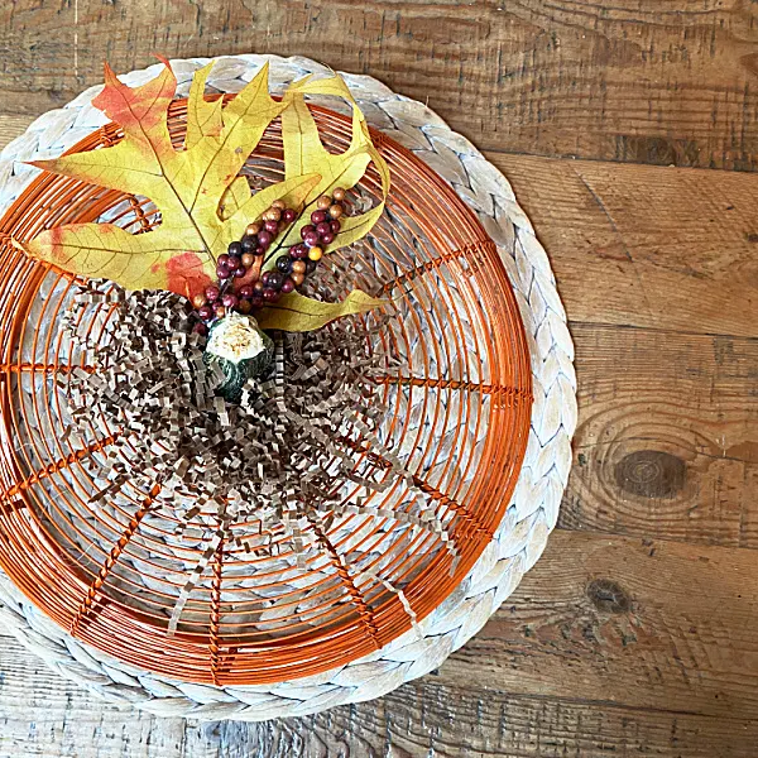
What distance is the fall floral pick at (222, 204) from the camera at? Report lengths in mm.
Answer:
about 679 mm
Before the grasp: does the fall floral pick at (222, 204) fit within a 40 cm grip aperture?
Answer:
yes
